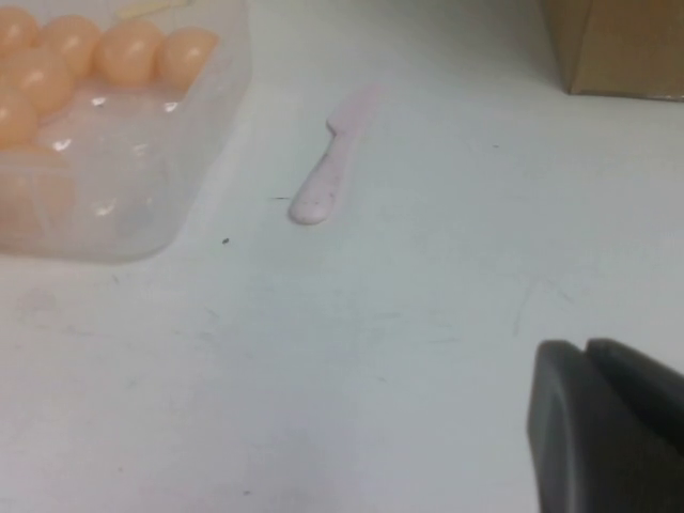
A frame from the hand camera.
Input: What is the distance between the camera and the spot at (236, 138) in cm?
Output: 43.8 cm.
Input: Is the spot at (574, 43) nearer to the camera than the spot at (80, 208), or the other way round?
Output: The spot at (80, 208).
Input: Which is closer: the spot at (172, 127), the spot at (238, 391)?
Output: The spot at (238, 391).
Input: 20 cm — is the spot at (124, 322) closer than that to the camera? Yes or no?
Output: No.
Input: what depth is the spot at (306, 397) at
(Unit: cm)
Output: 27.6 cm.
